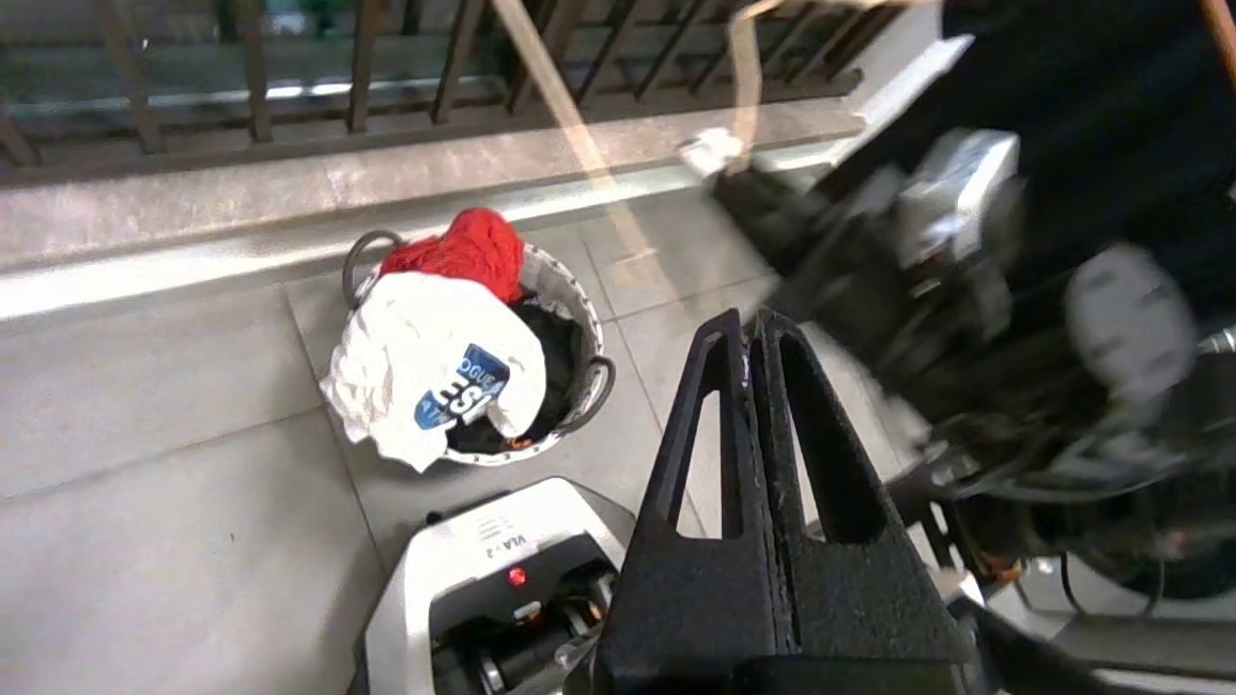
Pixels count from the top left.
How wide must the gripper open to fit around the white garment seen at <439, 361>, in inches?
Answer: About 11.2 in.
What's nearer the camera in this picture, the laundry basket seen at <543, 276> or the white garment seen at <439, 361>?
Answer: The white garment.
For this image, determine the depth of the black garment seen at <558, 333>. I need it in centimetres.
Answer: About 113.2 cm.
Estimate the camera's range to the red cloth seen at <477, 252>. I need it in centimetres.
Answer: About 105.5 cm.
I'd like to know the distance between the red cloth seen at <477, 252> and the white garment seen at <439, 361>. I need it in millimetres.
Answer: About 214 mm.
